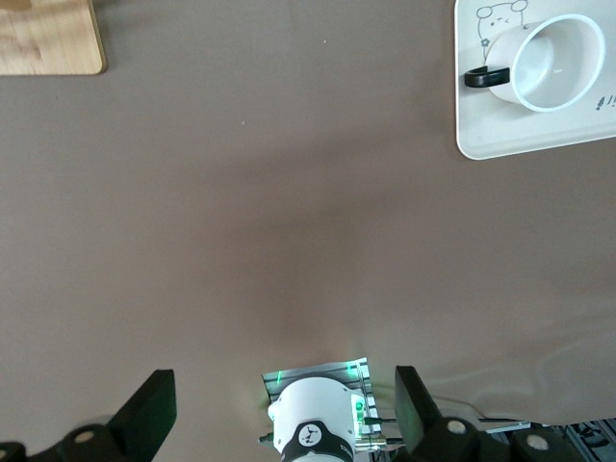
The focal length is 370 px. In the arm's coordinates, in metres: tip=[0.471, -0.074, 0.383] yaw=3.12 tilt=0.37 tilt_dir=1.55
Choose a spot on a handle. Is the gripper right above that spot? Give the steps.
Handle: pixel (479, 77)
Going straight down, the gripper lands at: (302, 155)
Offset right in the picture ≈ 0.202 m
Offset up in the picture ≈ 0.099 m
Picture right, in the arm's axes = (cos(yaw), sin(yaw)) = (cos(3.12), sin(3.12)) = (-1.000, 0.022)
Picture up, in the arm's axes = (-sin(yaw), cos(yaw)) = (-0.022, -1.000)
Move = offset right × picture right + offset up × picture up = 0.202 × (-1.000, 0.022) + 0.099 × (-0.022, -1.000) = (-0.204, -0.095) m
New position = tip + move = (0.471, -0.074) + (-0.204, -0.095) = (0.267, -0.169) m
Distance to move = √((-0.204)² + (-0.095)²) = 0.225 m
Lined up (within 0.02 m)? 0.225 ≥ 0.02, so no
